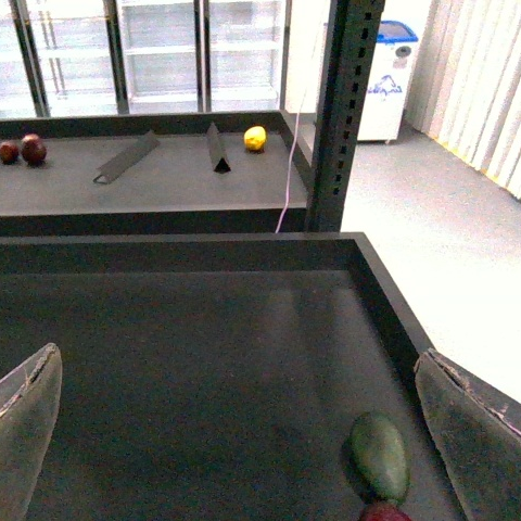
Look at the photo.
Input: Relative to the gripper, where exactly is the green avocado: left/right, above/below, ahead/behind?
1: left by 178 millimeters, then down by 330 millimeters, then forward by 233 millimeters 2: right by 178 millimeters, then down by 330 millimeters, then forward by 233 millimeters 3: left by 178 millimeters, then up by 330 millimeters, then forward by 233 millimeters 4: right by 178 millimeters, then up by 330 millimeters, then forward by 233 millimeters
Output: 2
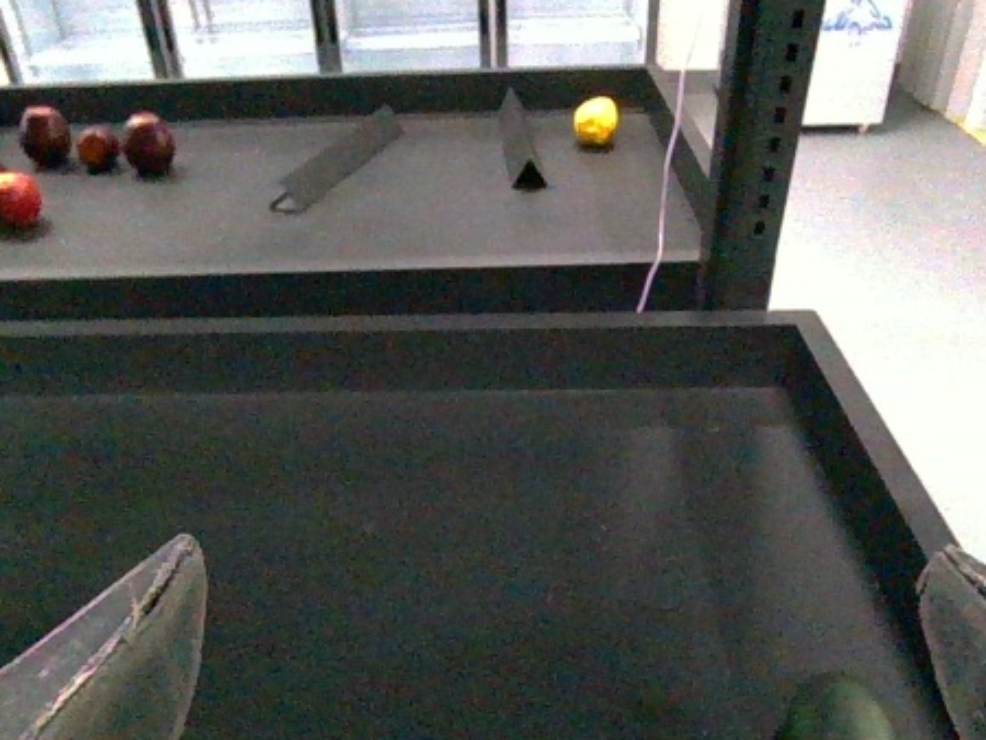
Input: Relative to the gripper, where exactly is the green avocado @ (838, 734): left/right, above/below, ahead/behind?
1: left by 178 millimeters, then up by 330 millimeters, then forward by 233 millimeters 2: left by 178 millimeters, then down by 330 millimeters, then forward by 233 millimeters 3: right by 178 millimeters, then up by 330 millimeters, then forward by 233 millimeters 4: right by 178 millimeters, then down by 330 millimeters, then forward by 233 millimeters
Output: 4
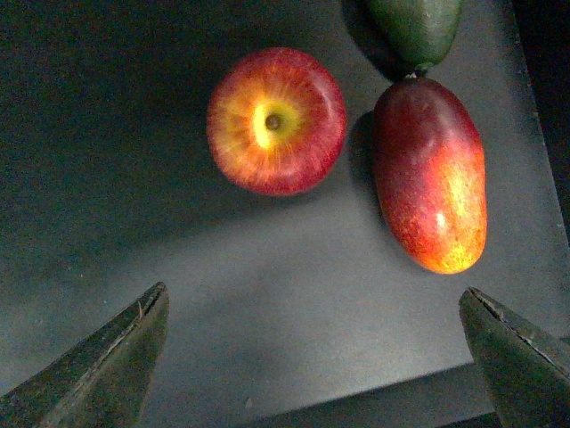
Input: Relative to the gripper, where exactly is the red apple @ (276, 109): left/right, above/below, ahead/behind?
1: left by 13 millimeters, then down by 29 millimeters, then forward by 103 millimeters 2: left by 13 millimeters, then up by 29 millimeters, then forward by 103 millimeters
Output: 2
